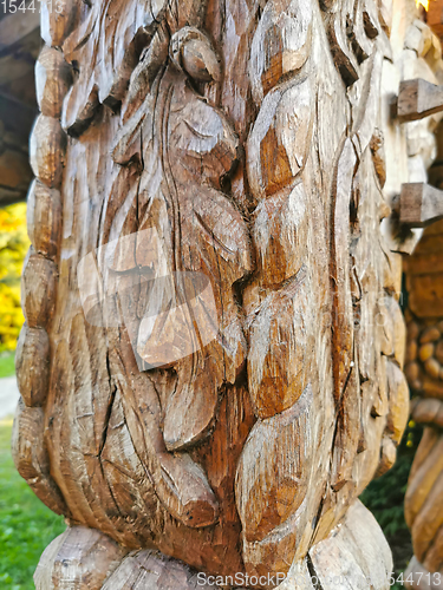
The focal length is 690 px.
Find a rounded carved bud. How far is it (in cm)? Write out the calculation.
Position in the image: (33, 365)
Opposite edges: (32, 328), (33, 406)
Size in the image = √((33 - 32)² + (406 - 328)²) = 78 px
Physical size ≈ 8.5 cm
Distance from the camera = focal length × physical size / size in the image = 690 × 8.5 / 78 = 75.2 cm
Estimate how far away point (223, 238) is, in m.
0.623
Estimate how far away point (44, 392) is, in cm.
75.5
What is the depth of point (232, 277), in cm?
62.2
